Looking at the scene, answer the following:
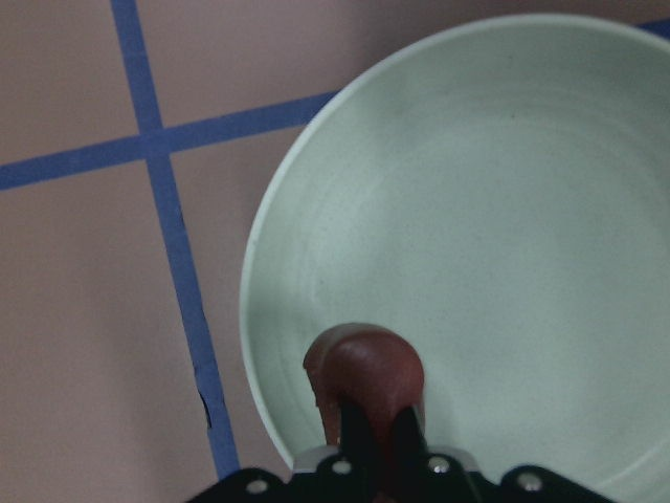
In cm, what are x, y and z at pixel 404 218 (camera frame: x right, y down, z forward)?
(2.8, -1.4, 20.8)

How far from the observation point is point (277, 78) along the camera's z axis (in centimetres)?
24.4

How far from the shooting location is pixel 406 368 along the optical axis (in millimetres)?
144

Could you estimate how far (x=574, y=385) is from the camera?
21.3cm

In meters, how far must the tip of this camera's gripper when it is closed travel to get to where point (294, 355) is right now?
0.054

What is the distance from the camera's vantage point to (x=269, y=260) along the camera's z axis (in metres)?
0.191

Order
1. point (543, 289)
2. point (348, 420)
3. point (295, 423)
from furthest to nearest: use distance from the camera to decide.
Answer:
point (543, 289)
point (295, 423)
point (348, 420)

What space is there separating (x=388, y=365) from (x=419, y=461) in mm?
32

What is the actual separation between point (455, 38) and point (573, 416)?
0.163 metres

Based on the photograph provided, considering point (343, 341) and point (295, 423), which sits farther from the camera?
point (295, 423)

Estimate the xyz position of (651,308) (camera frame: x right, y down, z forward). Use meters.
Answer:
(0.142, 0.026, 0.219)

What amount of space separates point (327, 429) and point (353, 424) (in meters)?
0.018

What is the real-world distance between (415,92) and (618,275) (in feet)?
0.402

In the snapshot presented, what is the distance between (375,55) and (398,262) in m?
0.108

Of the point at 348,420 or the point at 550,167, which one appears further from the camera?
the point at 550,167

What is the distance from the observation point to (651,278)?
213mm

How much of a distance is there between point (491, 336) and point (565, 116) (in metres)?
0.096

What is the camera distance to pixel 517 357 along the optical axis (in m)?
0.214

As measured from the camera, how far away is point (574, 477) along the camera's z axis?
0.201 meters

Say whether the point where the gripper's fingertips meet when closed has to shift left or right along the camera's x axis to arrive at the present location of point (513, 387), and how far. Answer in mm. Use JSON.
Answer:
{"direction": "right", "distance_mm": 65}

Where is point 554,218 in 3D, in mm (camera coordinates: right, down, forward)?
(92, -14, 208)

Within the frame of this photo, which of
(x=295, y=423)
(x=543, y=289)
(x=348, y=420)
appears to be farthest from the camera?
(x=543, y=289)

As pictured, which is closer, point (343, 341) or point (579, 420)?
point (343, 341)

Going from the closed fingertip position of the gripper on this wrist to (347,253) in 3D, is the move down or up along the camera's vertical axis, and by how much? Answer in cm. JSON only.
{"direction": "up", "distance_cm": 5.7}

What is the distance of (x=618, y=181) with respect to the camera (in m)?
0.202

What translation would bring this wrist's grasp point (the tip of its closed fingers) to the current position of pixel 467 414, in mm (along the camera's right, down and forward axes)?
(46, 16, 59)

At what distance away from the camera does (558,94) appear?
186 millimetres
